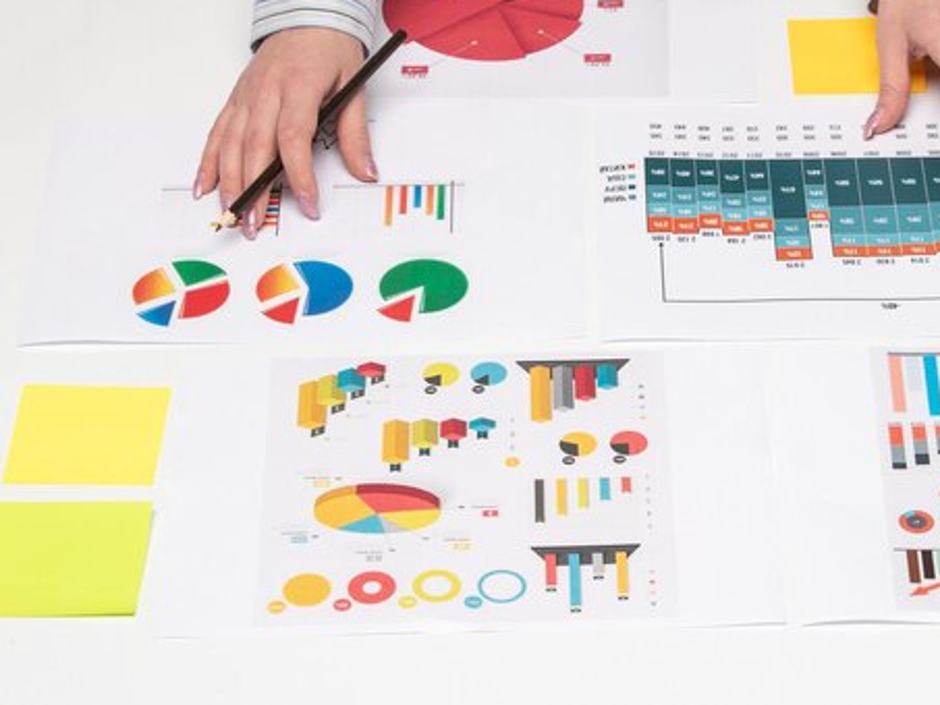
From where the picture was taken, the printed chart paper near [480, 500] is about 113 centimetres away.
Straight-line distance, the document with pie chart near [326, 262] to the spot at [739, 463]: 24 centimetres.
For the spot at [932, 461] versus the yellow sticky note near [839, 57], the deeper object is the yellow sticky note near [839, 57].
From the lens, the document with pie chart near [326, 262] is about 122 centimetres away.
